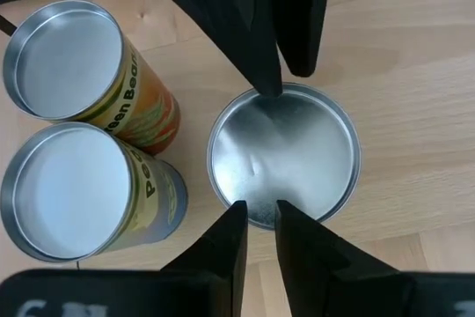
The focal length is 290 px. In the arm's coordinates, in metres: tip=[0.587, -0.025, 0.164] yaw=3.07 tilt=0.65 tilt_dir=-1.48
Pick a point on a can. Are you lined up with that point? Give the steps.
Can: pixel (284, 154)
Where the gripper would land if lowered straight down: (260, 215)
Error right in the image ≈ 0.011 m
Error up in the image ≈ 0.026 m
Image right, in the arm's axes = (cos(yaw), sin(yaw)) = (cos(3.07), sin(3.07)) = (-0.997, 0.072)
Image up, in the arm's axes = (-sin(yaw), cos(yaw)) = (-0.072, -0.997)
Move = error right × image right + error up × image up = 0.011 × (-0.997, 0.072) + 0.026 × (-0.072, -0.997) = (-0.013, -0.025) m
Goal = tip + move = (0.587, -0.025) + (-0.013, -0.025) = (0.574, -0.050) m
Length of the move = √((-0.013)² + (-0.025)²) = 0.028 m
Lined up (within 0.02 m)? 0.028 ≥ 0.02, so no
